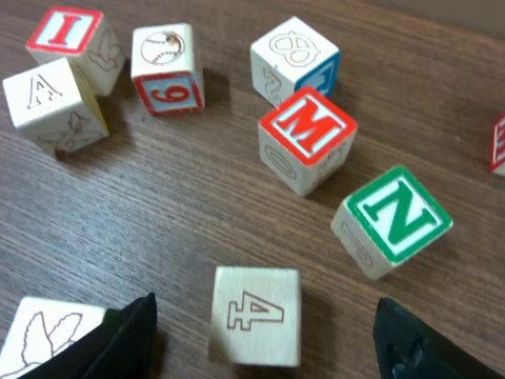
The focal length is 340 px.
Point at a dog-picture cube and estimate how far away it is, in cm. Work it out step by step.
Location: (54, 110)
Endpoints: (37, 67), (70, 151)
Span in pixels = sqrt((70 - 37)^2 + (151 - 67)^2) = 90 px
True span ≈ 4.0 cm
Distance = focal length * true span / span in pixels = 340 * 4.0 / 90 = 15.1 cm
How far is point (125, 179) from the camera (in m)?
0.165
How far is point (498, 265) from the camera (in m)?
0.144
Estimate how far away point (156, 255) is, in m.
0.149
